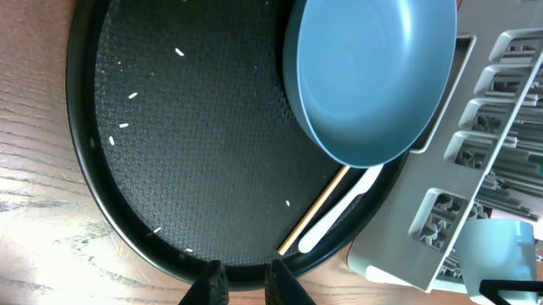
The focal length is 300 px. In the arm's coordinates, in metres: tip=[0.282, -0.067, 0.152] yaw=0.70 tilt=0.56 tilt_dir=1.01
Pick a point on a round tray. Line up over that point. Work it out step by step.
Round tray: at (212, 172)
Going straight down, the gripper lands at: (136, 159)
Gap right in the image ≈ 0.061 m
Gap up in the image ≈ -0.020 m
Image right, in the arm's axes = (cos(yaw), sin(yaw)) = (cos(0.70), sin(0.70)) = (0.765, 0.644)
Image up, in the arm's axes = (-sin(yaw), cos(yaw)) = (-0.644, 0.765)
Move = gap right · image right + gap up · image up = 0.061 · (0.765, 0.644) + (-0.020) · (-0.644, 0.765) = (0.060, 0.024) m
Goal = tip + move = (0.282, -0.067) + (0.060, 0.024) = (0.342, -0.043) m
Distance to move = √(0.060² + 0.024²) = 0.065 m
Already lined up (within 0.02 m)? 0.065 ≥ 0.02, so no
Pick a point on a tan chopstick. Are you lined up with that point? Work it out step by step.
Tan chopstick: at (320, 201)
Going straight down, the gripper lands at: (136, 159)
Gap right in the image ≈ 0.185 m
Gap up in the image ≈ -0.069 m
Image right, in the arm's axes = (cos(yaw), sin(yaw)) = (cos(0.70), sin(0.70)) = (0.765, 0.644)
Image up, in the arm's axes = (-sin(yaw), cos(yaw)) = (-0.644, 0.765)
Move = gap right · image right + gap up · image up = 0.185 · (0.765, 0.644) + (-0.069) · (-0.644, 0.765) = (0.186, 0.066) m
Goal = tip + move = (0.282, -0.067) + (0.186, 0.066) = (0.468, -0.001) m
Distance to move = √(0.186² + 0.066²) = 0.197 m
Lined up (within 0.02 m)? 0.197 ≥ 0.02, so no
